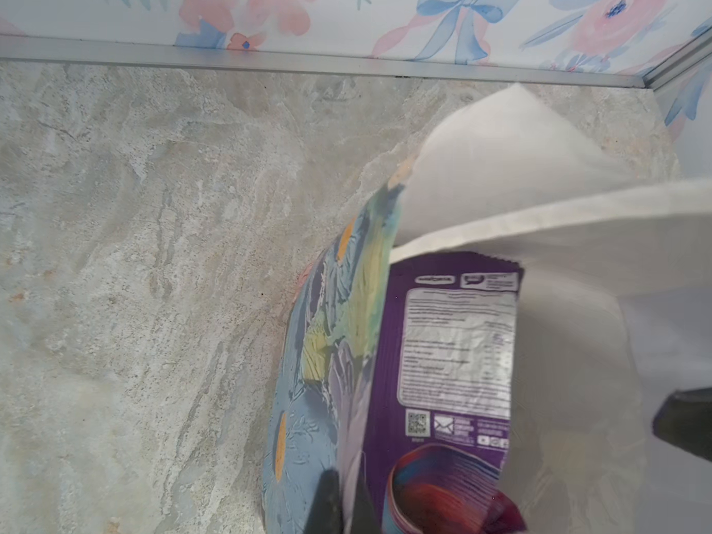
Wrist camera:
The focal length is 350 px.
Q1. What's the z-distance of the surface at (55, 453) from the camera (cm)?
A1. 24.7 cm

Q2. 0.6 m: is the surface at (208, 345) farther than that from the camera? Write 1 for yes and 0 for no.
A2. 0

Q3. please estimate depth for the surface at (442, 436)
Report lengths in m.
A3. 0.169 m

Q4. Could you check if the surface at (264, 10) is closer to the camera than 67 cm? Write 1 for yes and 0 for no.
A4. 1

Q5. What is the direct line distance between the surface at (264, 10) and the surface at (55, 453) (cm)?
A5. 42.2 cm

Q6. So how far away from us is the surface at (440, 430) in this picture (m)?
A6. 0.169 m

